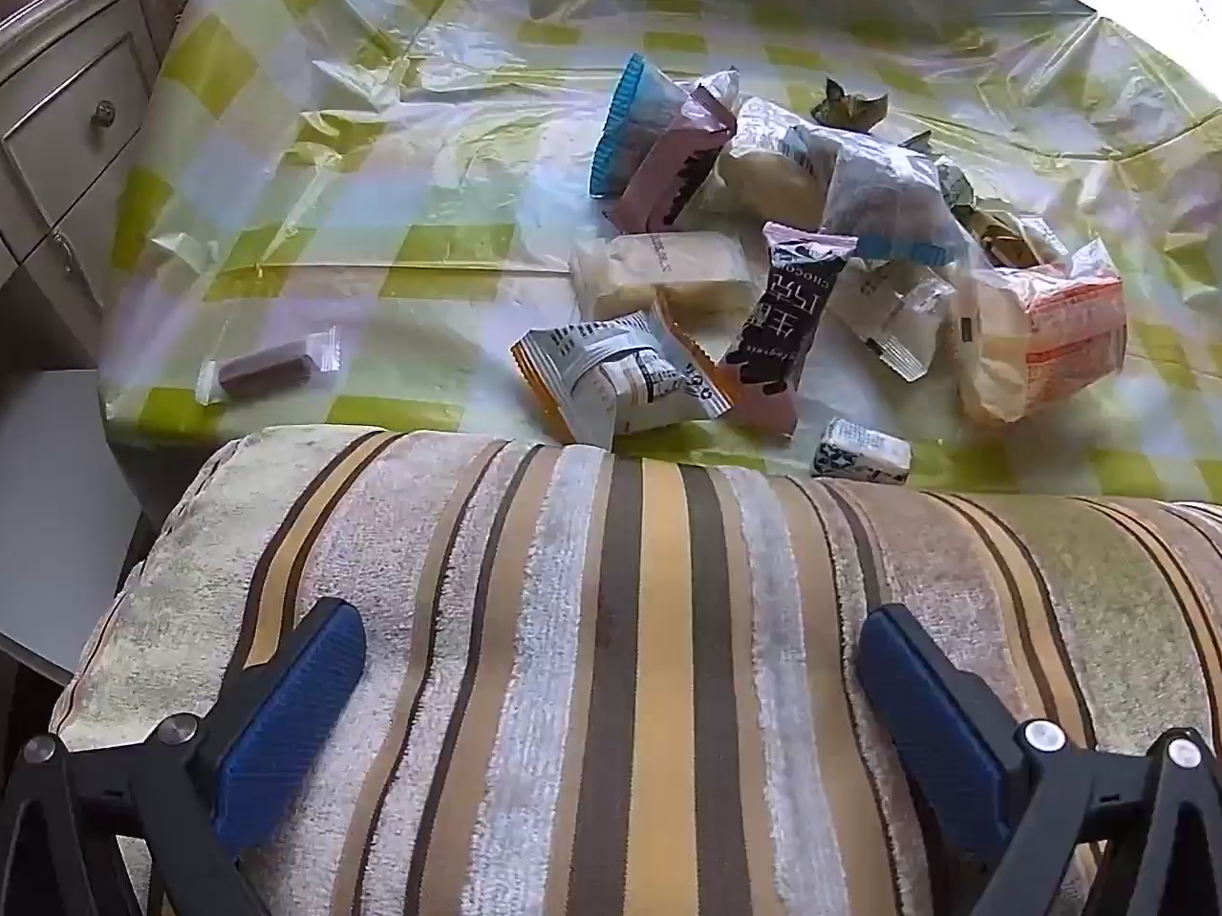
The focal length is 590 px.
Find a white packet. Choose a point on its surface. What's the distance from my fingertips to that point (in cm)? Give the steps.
Where the fingertips would meet: at (611, 590), depth ≈ 13.1 cm
White packet: at (630, 374), depth ≈ 19.6 cm
Ahead = object depth - fingertip depth = 19.6 - 13.1 = 6.5 cm
Right of the fingertips ≈ 0.6 cm
Down from the fingertips ≈ -5.5 cm
Straight-line distance = √(ahead² + right² + down²) = √(6.5² + 0.6² + (-5.5)²) = 8.5 cm
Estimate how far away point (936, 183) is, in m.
0.219
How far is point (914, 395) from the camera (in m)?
0.228
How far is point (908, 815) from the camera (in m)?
0.076
